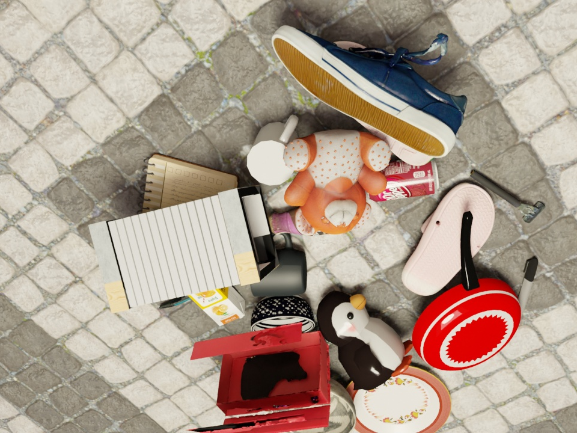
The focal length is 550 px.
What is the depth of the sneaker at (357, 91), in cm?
77.3
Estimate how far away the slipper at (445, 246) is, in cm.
96.2
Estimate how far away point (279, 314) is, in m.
1.017
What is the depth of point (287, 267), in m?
0.962
